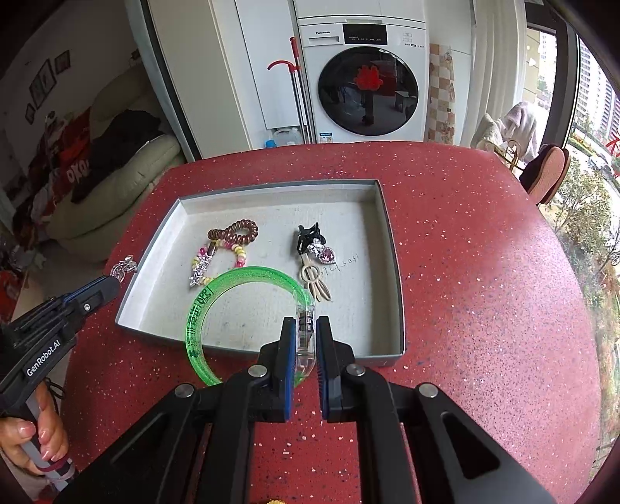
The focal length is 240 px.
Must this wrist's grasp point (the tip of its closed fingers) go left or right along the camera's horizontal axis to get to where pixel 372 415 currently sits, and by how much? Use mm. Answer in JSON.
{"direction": "right", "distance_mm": 17}

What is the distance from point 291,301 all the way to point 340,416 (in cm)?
16.7

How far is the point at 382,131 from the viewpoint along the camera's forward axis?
105.9 centimetres

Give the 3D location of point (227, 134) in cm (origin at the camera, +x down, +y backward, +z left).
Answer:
(-56.7, -88.9, 33.1)

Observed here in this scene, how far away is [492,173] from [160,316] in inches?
22.35

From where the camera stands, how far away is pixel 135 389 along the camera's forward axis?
0.616 feet

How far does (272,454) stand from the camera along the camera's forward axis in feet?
0.483

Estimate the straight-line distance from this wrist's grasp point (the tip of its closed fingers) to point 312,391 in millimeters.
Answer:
83

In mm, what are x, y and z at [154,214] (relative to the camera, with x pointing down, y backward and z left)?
(-96, -380, 282)

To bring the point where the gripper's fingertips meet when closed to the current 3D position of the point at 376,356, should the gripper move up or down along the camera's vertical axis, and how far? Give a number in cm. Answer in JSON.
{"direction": "down", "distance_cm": 2.8}

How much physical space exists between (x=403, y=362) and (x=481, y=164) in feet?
1.333

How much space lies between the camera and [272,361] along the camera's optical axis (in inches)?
3.25

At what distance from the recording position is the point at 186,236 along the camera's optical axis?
31.3 centimetres

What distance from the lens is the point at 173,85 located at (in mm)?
672

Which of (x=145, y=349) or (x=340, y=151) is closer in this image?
(x=145, y=349)

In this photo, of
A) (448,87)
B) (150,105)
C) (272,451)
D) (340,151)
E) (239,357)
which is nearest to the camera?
(272,451)

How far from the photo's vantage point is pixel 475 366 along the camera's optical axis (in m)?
0.160

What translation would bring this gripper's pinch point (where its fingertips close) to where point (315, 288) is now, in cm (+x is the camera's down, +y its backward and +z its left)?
(-1.4, -10.0, -1.0)

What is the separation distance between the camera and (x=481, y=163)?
0.333m

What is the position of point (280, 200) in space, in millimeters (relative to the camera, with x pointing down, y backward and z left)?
(-86, -310, 31)

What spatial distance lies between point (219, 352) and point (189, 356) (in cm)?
8.2

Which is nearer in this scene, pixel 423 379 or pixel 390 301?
pixel 423 379

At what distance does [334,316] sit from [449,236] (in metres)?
0.172

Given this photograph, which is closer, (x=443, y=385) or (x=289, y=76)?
(x=443, y=385)

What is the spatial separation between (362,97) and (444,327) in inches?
45.18

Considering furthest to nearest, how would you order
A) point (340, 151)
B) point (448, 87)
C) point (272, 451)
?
point (448, 87)
point (340, 151)
point (272, 451)

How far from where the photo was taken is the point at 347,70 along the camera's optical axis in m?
0.817
